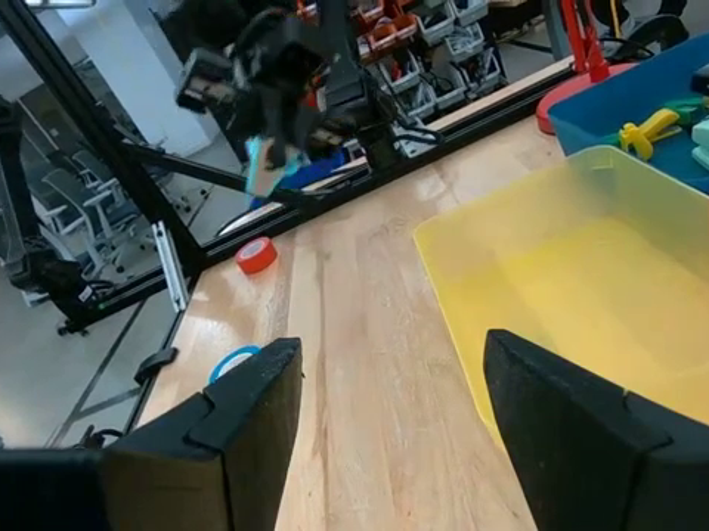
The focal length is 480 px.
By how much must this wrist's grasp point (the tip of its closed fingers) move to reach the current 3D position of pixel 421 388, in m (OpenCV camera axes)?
(0.044, 0.078, 0.265)

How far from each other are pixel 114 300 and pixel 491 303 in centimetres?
69.4

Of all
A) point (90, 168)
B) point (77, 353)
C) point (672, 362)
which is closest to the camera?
point (672, 362)

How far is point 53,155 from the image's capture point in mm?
4013

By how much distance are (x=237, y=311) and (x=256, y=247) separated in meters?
0.12

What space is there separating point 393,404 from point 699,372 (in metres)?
0.21

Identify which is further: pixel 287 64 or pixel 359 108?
pixel 359 108

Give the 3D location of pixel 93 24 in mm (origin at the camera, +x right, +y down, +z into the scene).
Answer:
(-2435, -2255, 4370)

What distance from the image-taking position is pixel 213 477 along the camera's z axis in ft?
0.18

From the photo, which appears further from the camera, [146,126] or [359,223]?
[146,126]

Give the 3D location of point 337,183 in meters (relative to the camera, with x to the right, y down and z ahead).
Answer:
(-0.029, -0.137, 0.798)

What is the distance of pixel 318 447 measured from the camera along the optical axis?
0.37 m

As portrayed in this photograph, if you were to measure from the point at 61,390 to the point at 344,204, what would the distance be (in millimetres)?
2602

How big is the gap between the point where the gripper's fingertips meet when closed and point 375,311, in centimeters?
37.8

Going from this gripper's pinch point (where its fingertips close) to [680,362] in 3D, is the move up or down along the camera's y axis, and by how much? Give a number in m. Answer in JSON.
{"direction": "down", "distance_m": 0.041}

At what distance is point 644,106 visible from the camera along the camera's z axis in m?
0.53

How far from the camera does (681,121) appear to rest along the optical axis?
49.1 cm

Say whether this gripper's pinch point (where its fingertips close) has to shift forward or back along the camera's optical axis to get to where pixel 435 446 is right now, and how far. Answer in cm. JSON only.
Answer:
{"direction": "forward", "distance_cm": 21.7}

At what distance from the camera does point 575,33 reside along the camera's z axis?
1.924ft

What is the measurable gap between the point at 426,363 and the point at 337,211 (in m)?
0.41

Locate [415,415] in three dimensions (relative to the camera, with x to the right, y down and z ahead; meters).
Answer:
(0.046, 0.112, 0.355)

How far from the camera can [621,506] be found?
6.2cm

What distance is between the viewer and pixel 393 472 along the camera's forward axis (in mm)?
324

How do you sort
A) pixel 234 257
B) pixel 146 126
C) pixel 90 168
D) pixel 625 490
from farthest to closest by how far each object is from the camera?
pixel 146 126 > pixel 90 168 > pixel 234 257 > pixel 625 490

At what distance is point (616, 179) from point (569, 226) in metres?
0.06

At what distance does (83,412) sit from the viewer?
2.30m

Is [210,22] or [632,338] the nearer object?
[632,338]
